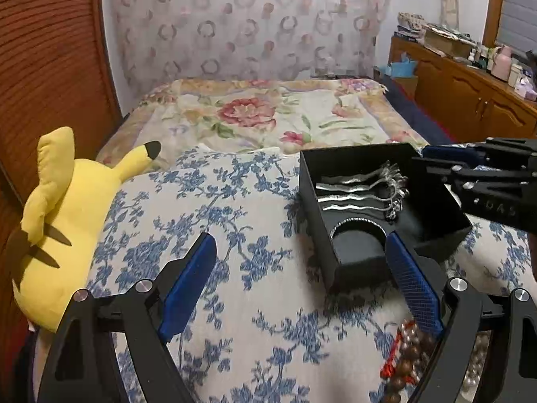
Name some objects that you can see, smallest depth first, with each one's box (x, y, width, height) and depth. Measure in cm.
- black box: [299, 144, 172, 148], 22.2 cm
- silver spoon: [322, 200, 80, 20], 25.0 cm
- silver spoon: [318, 188, 91, 15], 25.7 cm
- floral bedspread: [98, 79, 329, 90], 96.9 cm
- blue tissue box: [380, 52, 38, 26], 171.9 cm

